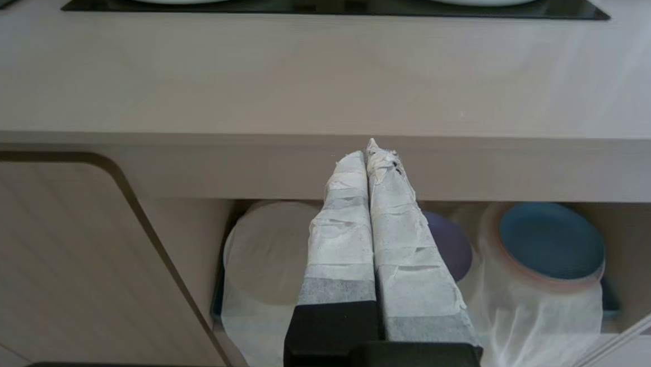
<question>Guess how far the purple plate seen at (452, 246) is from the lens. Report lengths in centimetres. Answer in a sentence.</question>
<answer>From the lens, the purple plate seen at (452, 246) is about 71.5 cm away.</answer>
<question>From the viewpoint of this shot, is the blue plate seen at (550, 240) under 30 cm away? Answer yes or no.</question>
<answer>no</answer>
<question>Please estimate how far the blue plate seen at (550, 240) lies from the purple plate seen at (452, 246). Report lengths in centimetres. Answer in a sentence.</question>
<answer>Taking depth into account, the blue plate seen at (550, 240) and the purple plate seen at (452, 246) are 20.7 cm apart.</answer>
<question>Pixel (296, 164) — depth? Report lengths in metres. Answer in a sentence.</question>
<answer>Looking through the camera, pixel (296, 164) is about 0.356 m away.</answer>
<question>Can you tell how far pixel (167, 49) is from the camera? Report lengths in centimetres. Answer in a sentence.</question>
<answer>Pixel (167, 49) appears at a camera distance of 43.4 cm.</answer>
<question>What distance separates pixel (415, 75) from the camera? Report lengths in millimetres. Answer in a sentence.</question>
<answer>In camera coordinates, pixel (415, 75) has a depth of 398 mm.</answer>
